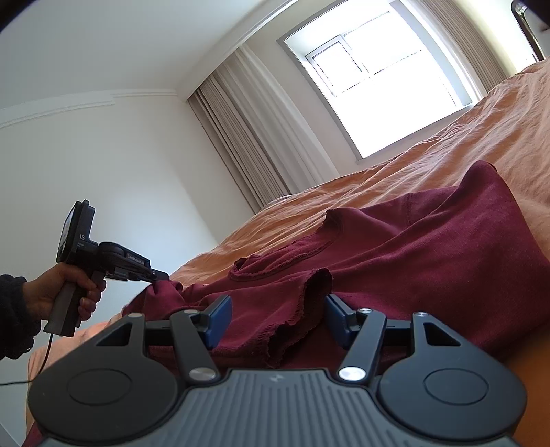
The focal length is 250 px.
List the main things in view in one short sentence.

In view are a dark red garment, an orange sheet, a window, a curtain, a hand holding a black device, and a black gripper with blue pads.

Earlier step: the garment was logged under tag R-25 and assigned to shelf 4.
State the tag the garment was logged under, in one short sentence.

The garment was logged under tag R-25.

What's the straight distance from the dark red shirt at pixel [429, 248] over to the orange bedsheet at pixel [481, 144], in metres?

0.26 meters.

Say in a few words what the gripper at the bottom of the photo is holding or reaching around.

A fold of dark red cloth

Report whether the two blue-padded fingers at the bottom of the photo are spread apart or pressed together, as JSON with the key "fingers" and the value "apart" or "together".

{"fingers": "apart"}

